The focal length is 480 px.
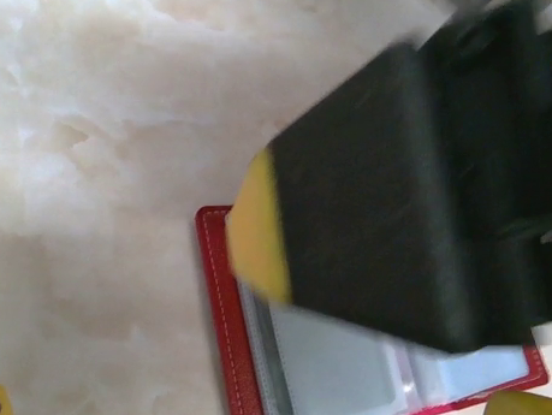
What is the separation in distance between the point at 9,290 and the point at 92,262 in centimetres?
3.1

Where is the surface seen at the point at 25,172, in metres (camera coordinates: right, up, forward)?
(-0.098, 0.014, 0.179)

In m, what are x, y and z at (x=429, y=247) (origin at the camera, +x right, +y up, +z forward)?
(0.026, -0.007, 0.083)

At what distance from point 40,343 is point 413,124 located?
0.146 meters

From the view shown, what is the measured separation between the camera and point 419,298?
8.3 cm

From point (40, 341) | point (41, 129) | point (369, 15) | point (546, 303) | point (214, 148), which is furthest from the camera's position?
point (369, 15)

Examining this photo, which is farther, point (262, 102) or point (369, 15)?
point (369, 15)

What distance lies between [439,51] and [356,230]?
0.123 ft

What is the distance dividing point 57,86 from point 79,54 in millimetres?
19

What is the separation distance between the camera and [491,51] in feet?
0.297

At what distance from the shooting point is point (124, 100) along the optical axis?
8.07 inches

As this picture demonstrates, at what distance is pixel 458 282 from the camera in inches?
3.26

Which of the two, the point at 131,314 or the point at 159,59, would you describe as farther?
the point at 159,59

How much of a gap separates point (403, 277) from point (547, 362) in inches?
7.98

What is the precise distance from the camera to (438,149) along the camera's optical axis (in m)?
0.088

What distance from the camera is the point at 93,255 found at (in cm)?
17.8

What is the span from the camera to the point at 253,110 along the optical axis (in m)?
0.228

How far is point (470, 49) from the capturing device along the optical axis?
9.0 cm

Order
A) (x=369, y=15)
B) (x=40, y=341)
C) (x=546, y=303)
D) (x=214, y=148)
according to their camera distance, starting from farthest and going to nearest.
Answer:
(x=369, y=15)
(x=214, y=148)
(x=40, y=341)
(x=546, y=303)

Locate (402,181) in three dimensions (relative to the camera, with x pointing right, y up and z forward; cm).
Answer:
(2.2, 0.5, 8.6)

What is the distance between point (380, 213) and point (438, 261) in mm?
13

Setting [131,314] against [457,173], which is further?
[131,314]

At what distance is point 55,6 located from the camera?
20.9cm
